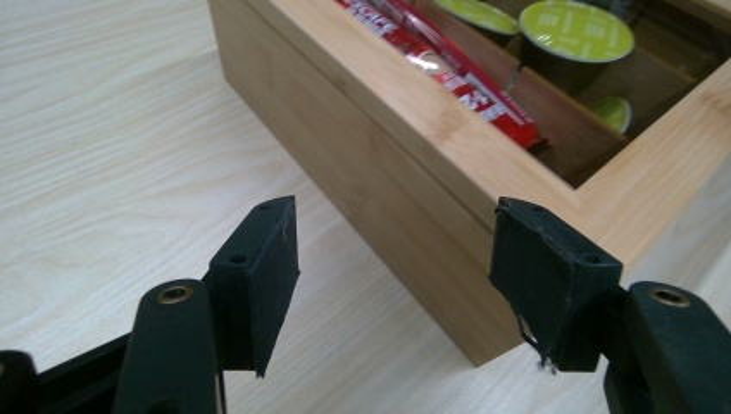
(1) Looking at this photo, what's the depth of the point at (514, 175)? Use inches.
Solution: ~4.4 inches
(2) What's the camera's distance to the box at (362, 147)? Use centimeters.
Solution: ~15.1 centimeters
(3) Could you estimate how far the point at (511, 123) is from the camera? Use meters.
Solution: ~0.147 meters
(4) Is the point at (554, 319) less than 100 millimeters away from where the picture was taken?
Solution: Yes
